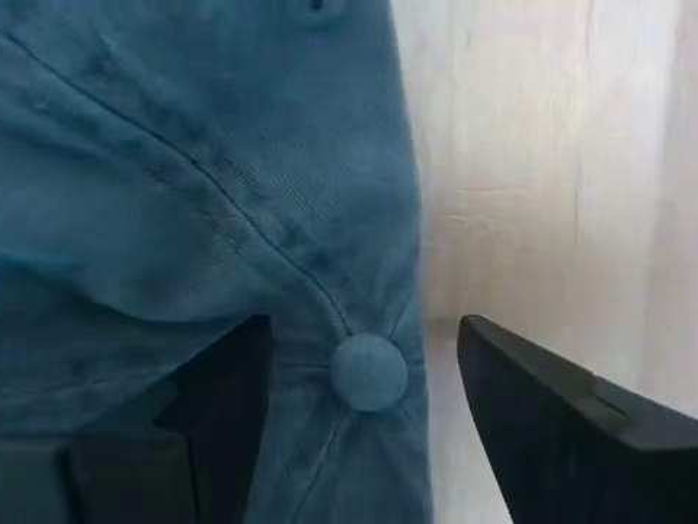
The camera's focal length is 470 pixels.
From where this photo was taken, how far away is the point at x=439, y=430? 12.4 cm from the camera.
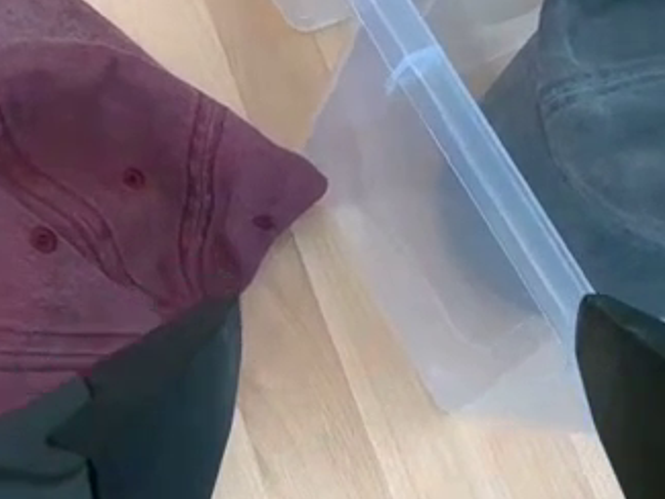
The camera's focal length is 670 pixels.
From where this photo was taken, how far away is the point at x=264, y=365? 28.3 cm from the camera.
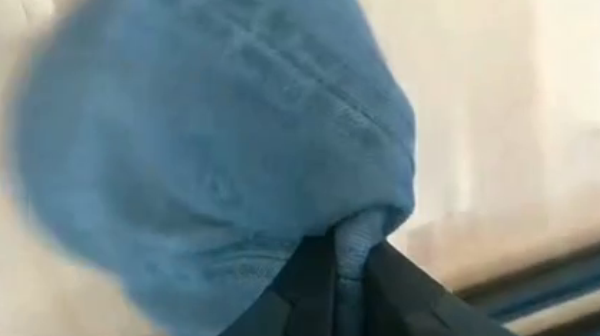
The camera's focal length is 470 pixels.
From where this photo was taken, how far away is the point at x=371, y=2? 24.1 cm from the camera.
